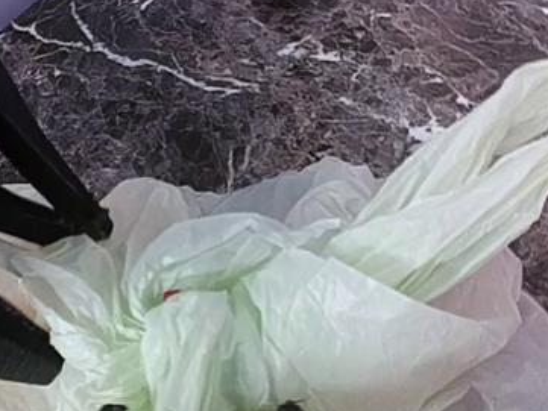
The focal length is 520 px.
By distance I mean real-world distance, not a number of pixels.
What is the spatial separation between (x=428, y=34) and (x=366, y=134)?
0.094m

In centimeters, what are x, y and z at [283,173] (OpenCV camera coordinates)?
(0.5, -1.8, 29.9)

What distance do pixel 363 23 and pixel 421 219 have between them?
0.263m

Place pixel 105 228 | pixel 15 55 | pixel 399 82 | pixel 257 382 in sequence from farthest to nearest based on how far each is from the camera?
pixel 15 55
pixel 399 82
pixel 105 228
pixel 257 382

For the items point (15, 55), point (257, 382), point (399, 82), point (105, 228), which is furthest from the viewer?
point (15, 55)

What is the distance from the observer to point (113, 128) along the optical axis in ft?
1.132

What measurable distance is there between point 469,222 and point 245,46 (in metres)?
0.272

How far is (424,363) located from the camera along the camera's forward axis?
109 millimetres

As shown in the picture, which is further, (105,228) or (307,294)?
(105,228)

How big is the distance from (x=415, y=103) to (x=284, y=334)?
0.765 ft

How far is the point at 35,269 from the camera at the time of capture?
12.1 centimetres

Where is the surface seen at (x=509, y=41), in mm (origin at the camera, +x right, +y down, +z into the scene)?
(161, -105, 314)

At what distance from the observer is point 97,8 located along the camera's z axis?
1.390 ft

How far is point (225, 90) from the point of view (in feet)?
1.118

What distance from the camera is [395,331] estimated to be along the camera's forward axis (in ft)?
0.352

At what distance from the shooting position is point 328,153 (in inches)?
11.83

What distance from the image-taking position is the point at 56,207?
0.136 m

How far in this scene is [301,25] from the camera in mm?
358

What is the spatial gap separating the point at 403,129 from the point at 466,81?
0.185 feet

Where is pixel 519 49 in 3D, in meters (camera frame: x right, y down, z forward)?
(0.166, -0.099, 0.310)

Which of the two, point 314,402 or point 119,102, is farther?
point 119,102

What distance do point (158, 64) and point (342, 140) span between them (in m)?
0.155

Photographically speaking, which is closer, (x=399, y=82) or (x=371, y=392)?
(x=371, y=392)
